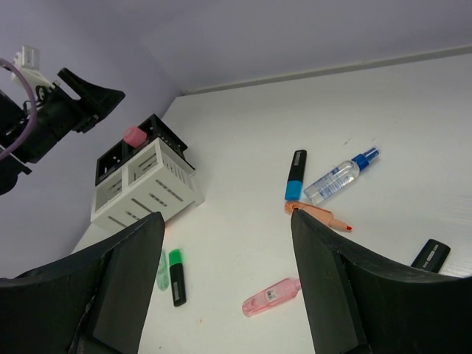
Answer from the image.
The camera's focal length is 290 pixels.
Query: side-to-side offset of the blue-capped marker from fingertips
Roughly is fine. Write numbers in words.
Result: Right twelve centimetres
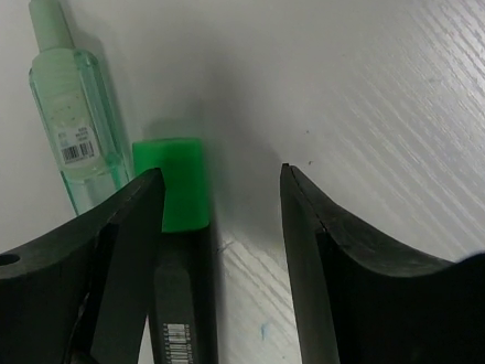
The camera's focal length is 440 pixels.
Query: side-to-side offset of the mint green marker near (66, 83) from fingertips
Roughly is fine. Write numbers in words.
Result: Left six centimetres
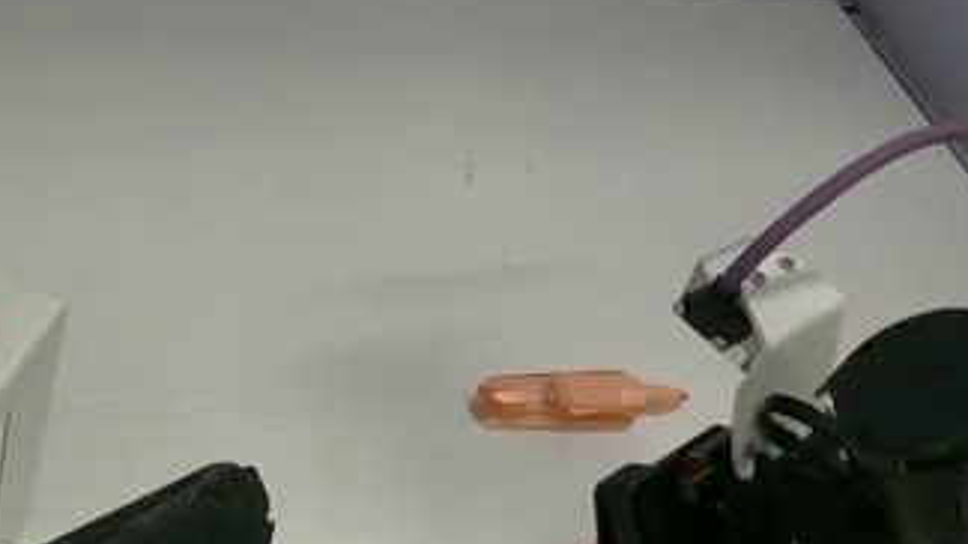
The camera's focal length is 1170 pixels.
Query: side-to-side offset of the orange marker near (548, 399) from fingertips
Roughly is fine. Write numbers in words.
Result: Left four centimetres
